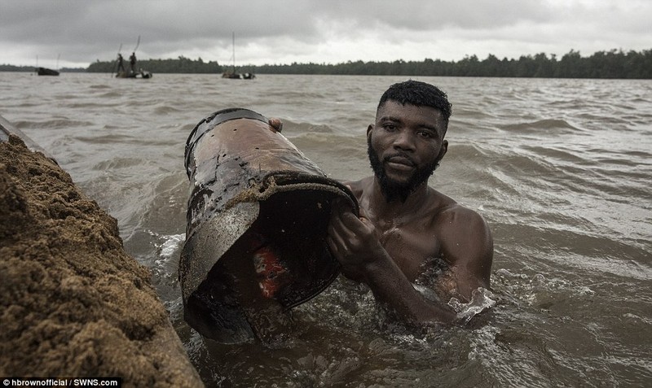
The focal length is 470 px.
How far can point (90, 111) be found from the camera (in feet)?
38.2

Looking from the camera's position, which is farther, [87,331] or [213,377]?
[213,377]

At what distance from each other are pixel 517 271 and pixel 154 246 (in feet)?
9.38

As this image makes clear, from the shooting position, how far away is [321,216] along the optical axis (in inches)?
90.2

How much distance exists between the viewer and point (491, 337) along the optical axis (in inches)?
97.3

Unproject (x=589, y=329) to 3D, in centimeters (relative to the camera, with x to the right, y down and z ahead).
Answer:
(150, 78, 266)

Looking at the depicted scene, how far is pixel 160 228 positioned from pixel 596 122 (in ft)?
37.2

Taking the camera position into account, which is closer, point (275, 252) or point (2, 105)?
point (275, 252)

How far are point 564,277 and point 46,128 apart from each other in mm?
8993

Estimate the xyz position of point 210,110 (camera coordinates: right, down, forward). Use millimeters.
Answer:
(-3093, -2251, 12500)

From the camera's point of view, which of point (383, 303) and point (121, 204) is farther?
point (121, 204)

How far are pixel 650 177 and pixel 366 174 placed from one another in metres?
3.69

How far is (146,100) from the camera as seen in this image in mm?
14688

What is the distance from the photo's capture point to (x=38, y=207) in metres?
1.48

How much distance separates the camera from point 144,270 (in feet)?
5.51

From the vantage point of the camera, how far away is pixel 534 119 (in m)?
11.4

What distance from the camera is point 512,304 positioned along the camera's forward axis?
298 cm

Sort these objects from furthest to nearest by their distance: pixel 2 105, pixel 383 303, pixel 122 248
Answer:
pixel 2 105, pixel 383 303, pixel 122 248

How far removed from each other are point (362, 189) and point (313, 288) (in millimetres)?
1401

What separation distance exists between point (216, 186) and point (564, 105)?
17.3 meters

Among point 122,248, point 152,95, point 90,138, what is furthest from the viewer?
point 152,95

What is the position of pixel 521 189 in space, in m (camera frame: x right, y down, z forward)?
(2.40, -0.06, 5.73)

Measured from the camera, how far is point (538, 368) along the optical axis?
221cm
